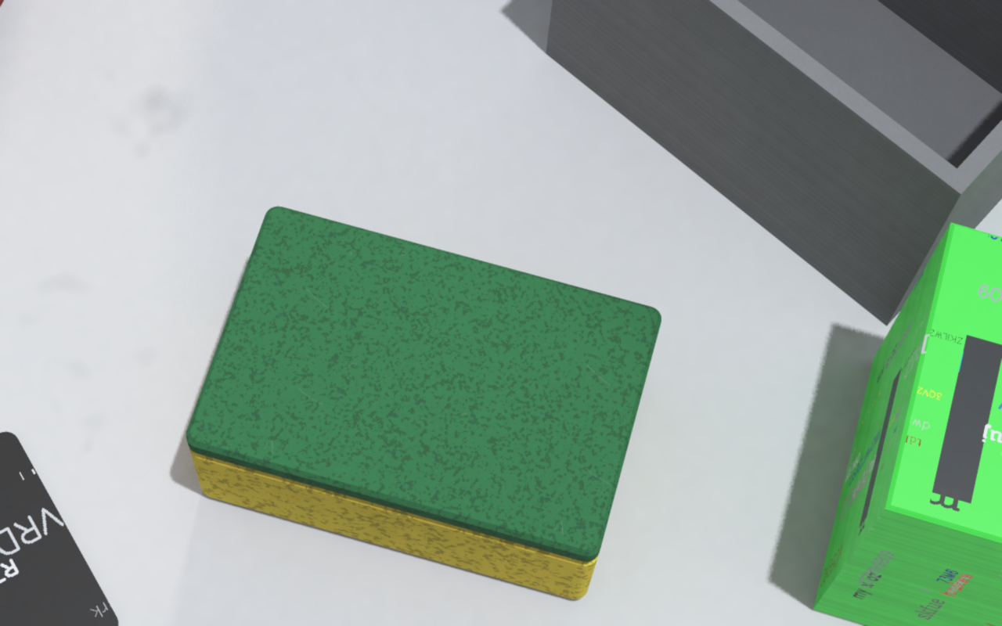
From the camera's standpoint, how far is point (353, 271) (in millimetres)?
429

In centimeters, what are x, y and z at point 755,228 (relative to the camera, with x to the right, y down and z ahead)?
(6.0, -2.0, 47.8)

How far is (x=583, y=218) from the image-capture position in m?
0.48

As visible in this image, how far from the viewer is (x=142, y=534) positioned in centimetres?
44.2

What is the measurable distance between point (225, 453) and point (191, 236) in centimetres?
7.6

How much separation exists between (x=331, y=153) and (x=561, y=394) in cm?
9.8

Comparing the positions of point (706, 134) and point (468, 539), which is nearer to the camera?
point (468, 539)

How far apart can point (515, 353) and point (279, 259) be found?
0.06m

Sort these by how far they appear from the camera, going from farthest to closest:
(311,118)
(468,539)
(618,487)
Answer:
(311,118) > (618,487) > (468,539)

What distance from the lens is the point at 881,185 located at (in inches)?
16.75

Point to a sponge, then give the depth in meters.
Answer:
(423, 401), 0.418 meters

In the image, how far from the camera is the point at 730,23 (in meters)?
0.42

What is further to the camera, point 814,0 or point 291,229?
point 814,0

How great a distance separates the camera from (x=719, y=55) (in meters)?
0.43

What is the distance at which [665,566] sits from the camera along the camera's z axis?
0.44 meters

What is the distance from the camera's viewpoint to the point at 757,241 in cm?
47.7

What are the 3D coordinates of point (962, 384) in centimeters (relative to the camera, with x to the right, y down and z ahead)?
(8.8, 1.4, 38.4)

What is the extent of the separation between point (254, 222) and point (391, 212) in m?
0.03
